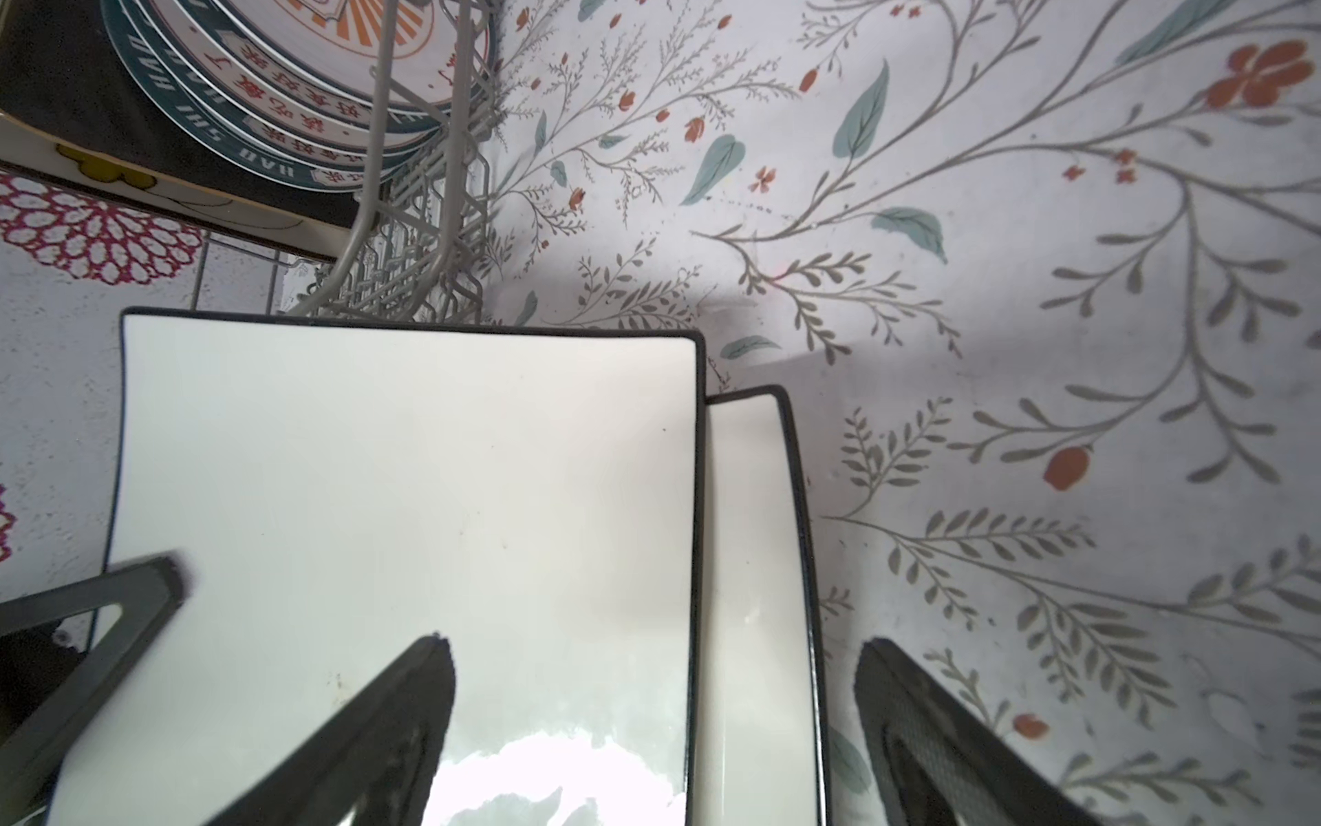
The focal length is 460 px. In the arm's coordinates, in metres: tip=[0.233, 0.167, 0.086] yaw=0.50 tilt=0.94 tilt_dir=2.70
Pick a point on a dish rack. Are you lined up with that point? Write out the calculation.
Dish rack: pixel (401, 277)
Spot straight below the gripper: (770, 621)
Error right in the image ≈ -0.299 m
Error up in the image ≈ 0.206 m
Image right, in the arm's axes = (cos(yaw), sin(yaw)) = (cos(0.50), sin(0.50)) = (0.878, 0.479)
Image up, in the arm's axes = (-sin(yaw), cos(yaw)) = (-0.479, 0.878)
Move = error right · image right + error up · image up = -0.299 · (0.878, 0.479) + 0.206 · (-0.479, 0.878) = (-0.361, 0.038) m
New position = tip + move = (0.233, 0.167) + (-0.361, 0.038) = (-0.128, 0.205) m
Distance to move = √((-0.361)² + 0.038²) = 0.363 m
Lined up (within 0.02 m)? 0.363 ≥ 0.02, so no
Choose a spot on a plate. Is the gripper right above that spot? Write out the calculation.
Plate: pixel (181, 107)
Spot straight below the gripper: (770, 621)
Error right in the image ≈ -0.317 m
Error up in the image ≈ 0.267 m
Image right, in the arm's axes = (cos(yaw), sin(yaw)) = (cos(0.50), sin(0.50)) = (0.878, 0.479)
Image up, in the arm's axes = (-sin(yaw), cos(yaw)) = (-0.479, 0.878)
Move = error right · image right + error up · image up = -0.317 · (0.878, 0.479) + 0.267 · (-0.479, 0.878) = (-0.406, 0.083) m
New position = tip + move = (0.233, 0.167) + (-0.406, 0.083) = (-0.173, 0.250) m
Distance to move = √((-0.406)² + 0.083²) = 0.414 m
Lined up (within 0.02 m)? 0.414 ≥ 0.02, so no
